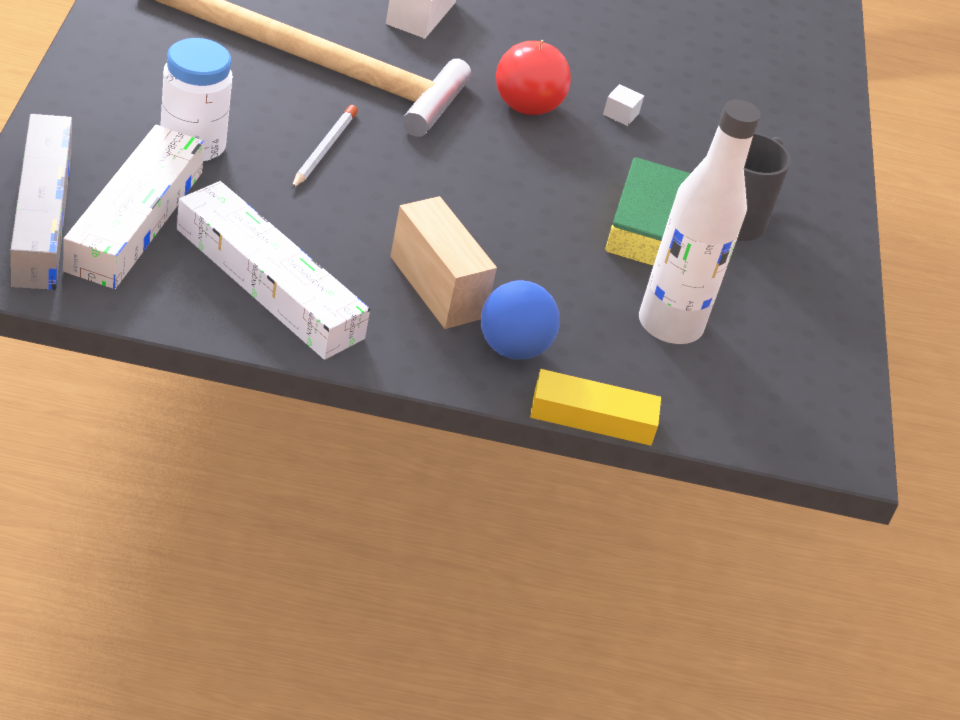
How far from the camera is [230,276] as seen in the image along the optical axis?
1.501 meters

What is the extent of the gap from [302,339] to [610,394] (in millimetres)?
260

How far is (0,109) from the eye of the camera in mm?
2614

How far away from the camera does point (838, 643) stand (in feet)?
7.043

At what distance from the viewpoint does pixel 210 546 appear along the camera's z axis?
6.843 ft

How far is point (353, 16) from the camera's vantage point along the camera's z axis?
5.987 feet

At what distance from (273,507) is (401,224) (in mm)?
715

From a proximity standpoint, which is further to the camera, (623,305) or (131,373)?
(131,373)

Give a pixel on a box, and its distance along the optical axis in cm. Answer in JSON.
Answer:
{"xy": [41, 203], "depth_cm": 146.5}

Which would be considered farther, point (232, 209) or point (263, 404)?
point (263, 404)

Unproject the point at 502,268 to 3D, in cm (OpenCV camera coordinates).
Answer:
(2.0, -8.2, 157.3)

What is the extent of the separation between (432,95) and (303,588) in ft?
2.166

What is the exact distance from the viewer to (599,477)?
2.280 metres

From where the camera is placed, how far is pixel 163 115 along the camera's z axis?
5.188 ft

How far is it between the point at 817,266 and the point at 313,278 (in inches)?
19.57

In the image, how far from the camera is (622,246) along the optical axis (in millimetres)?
1604

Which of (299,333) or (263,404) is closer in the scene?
(299,333)

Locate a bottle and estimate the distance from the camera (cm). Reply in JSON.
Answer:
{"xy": [701, 233], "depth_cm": 145.5}

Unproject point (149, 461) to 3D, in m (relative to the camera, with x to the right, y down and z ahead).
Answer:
(-0.409, 0.126, 2.165)
